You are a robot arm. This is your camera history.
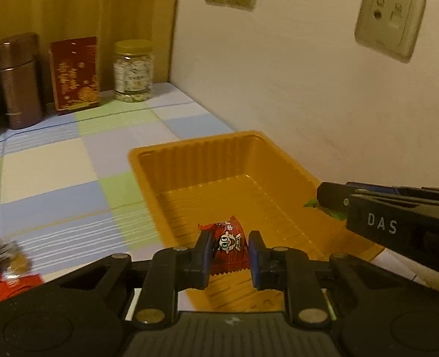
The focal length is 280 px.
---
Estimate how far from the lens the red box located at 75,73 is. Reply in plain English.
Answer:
Estimated at 51.1 cm.
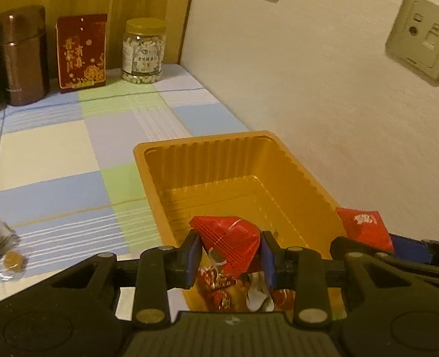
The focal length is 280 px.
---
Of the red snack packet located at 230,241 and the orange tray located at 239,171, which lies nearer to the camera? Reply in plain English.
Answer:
The red snack packet is closest.
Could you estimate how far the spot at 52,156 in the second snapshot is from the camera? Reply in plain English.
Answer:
About 38.0 cm from the camera.
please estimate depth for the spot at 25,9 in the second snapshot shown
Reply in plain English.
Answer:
Roughly 37.0 cm.
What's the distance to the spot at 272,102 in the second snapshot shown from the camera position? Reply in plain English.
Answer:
47.3 cm or so.
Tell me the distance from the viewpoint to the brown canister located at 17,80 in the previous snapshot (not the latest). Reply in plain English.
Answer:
I'd say 43.5 cm.
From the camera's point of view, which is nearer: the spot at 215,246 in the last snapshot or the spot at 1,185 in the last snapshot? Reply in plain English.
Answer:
the spot at 215,246 in the last snapshot
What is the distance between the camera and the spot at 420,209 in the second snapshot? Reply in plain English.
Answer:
It's about 28.5 cm away.
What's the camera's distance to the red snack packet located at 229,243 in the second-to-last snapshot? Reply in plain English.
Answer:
That's 14.8 cm.
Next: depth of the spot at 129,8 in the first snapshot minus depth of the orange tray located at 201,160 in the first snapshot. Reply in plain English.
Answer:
The spot at 129,8 in the first snapshot is farther by 16.7 cm.
